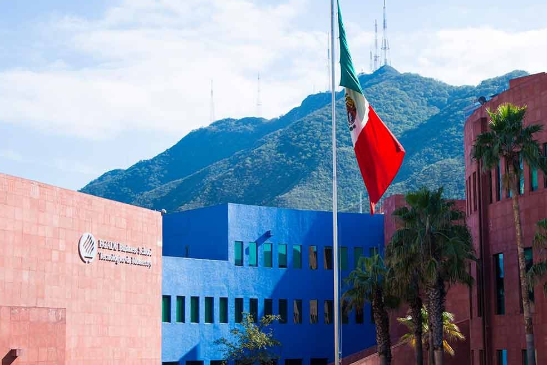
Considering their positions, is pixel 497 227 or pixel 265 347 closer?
pixel 497 227

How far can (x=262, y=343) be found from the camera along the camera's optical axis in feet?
205

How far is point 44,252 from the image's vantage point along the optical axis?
137ft

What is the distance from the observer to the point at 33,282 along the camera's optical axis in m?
41.0

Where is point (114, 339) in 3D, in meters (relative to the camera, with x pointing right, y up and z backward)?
(-8.41, -8.32, -47.42)

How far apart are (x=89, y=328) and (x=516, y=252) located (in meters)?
21.4

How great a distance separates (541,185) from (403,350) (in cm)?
2352

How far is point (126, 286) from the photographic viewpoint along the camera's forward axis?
49.1 meters

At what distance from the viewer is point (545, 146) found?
38.7m

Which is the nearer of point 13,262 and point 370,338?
point 13,262

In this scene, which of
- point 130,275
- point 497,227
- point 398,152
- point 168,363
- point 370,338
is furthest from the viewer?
point 370,338

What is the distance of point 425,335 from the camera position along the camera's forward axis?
5439cm

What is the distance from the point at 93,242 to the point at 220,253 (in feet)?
70.7

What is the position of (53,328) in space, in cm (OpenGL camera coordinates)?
(-951, -634, -3901)

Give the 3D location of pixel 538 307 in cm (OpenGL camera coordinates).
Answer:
(1154, -546, -3816)

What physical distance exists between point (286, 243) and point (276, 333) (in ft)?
23.2

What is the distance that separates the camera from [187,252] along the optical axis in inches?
2711

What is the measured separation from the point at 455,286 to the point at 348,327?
532 inches

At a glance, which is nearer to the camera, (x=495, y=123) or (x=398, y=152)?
(x=398, y=152)

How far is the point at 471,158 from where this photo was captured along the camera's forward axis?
45503 millimetres

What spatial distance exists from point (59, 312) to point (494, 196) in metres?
21.0

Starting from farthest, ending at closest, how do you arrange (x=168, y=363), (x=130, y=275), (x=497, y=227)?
(x=168, y=363) > (x=130, y=275) > (x=497, y=227)

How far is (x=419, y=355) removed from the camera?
1868 inches
